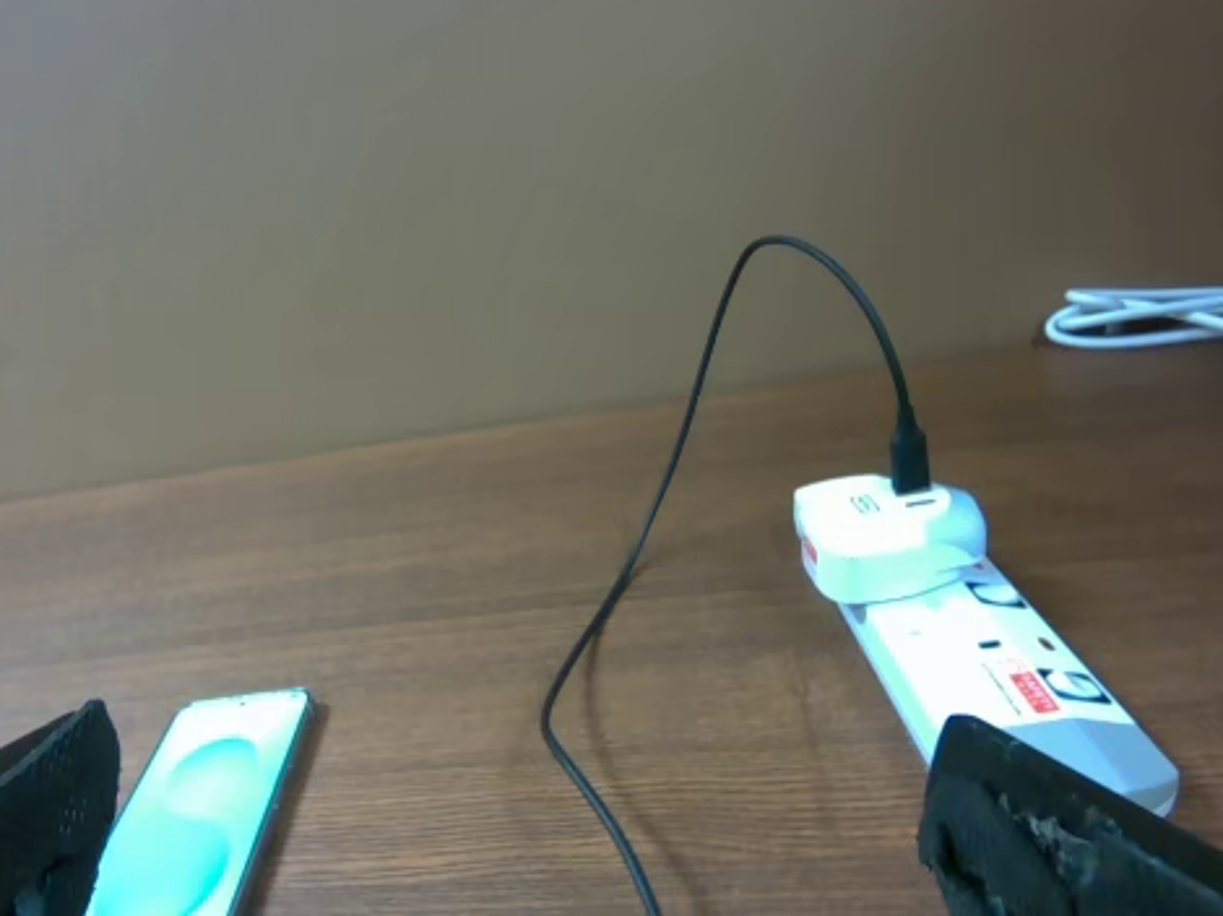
Horizontal move in the image needed to bring the white plug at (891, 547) to the phone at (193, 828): left.
The phone is the target; the vertical direction the white plug needs to travel in the image is down.
